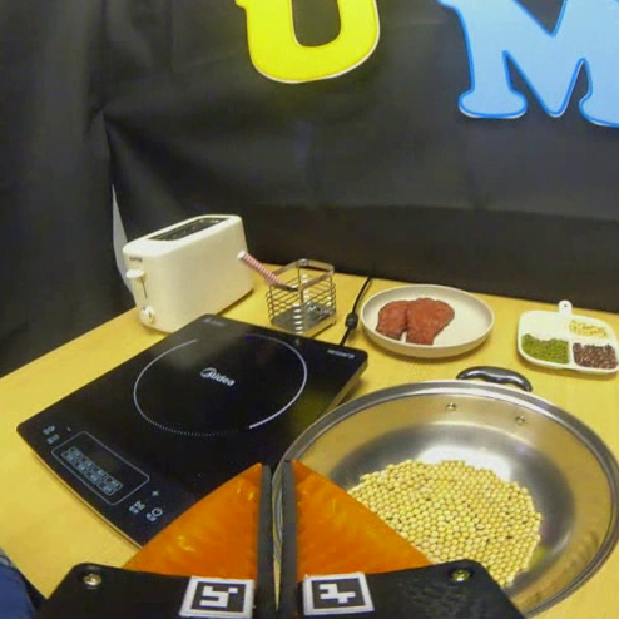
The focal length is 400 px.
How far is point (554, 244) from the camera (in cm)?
55.7
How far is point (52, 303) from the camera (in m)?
1.05
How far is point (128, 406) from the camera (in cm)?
40.0
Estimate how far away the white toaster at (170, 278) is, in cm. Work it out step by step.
True size ≈ 19.8 cm
Edges: (133, 292), (238, 253)
Size in the image = √((238 − 133)² + (292 − 253)²) = 112 px
Depth = focal length × true size ÷ size in the image = 400 × 19.8 ÷ 112 = 70.7 cm
